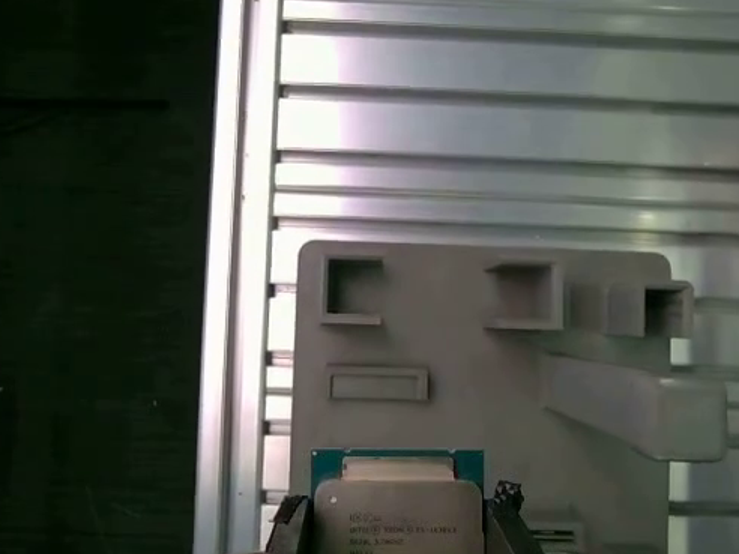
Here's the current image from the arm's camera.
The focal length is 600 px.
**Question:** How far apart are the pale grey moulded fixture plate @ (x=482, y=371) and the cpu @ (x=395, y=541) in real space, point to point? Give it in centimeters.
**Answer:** Estimated: 20.2 cm.

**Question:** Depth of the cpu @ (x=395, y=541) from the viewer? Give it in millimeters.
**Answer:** It's roughly 148 mm from the lens.

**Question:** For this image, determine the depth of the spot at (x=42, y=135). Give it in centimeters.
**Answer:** The spot at (x=42, y=135) sits about 118.7 cm away.

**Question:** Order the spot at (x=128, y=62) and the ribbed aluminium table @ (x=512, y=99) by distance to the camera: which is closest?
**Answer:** Should be the ribbed aluminium table @ (x=512, y=99).

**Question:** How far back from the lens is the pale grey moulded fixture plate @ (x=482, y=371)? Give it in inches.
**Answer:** 13.4 in or so.

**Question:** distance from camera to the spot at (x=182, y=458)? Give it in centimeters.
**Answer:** I'd say 114.7 cm.

